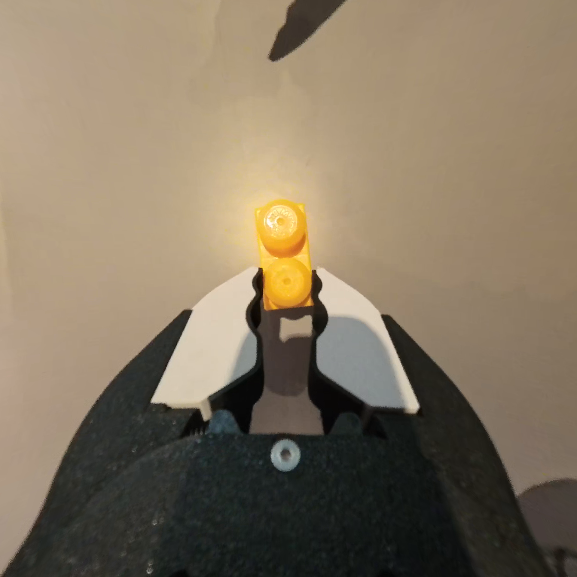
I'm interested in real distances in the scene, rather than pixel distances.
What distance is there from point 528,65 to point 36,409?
45.9cm

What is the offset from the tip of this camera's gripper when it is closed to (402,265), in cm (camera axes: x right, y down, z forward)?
(8.9, -0.8, 4.3)

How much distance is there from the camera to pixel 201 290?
187 millimetres

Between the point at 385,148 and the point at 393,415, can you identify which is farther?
the point at 385,148

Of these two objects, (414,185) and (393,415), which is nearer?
(393,415)

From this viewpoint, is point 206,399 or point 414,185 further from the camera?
point 414,185

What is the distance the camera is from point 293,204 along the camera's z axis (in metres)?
0.13

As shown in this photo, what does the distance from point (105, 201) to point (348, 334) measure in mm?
208

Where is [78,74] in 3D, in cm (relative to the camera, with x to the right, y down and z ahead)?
(-16.0, -16.3, 18.4)

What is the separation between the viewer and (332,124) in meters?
0.18

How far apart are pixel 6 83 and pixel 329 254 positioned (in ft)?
0.92

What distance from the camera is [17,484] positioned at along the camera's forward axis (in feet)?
0.62

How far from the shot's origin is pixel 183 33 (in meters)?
0.18

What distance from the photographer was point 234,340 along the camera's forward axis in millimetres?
81

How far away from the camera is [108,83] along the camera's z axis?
185 mm

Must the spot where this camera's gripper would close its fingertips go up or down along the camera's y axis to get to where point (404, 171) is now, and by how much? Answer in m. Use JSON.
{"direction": "up", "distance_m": 0.080}

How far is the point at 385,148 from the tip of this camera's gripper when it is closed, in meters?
0.13

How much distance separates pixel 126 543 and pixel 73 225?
0.22 m

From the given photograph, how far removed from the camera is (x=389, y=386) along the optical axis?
0.07 metres

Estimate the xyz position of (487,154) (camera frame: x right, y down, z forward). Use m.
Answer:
(0.152, -0.102, 0.185)

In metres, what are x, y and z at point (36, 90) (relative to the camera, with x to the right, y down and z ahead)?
(-0.192, -0.151, 0.184)

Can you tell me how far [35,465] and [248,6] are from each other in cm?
38.9

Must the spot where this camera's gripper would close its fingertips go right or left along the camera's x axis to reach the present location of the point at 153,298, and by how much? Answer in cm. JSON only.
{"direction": "left", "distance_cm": 10.4}

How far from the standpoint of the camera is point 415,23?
18.4 cm

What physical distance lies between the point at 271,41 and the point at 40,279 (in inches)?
10.00
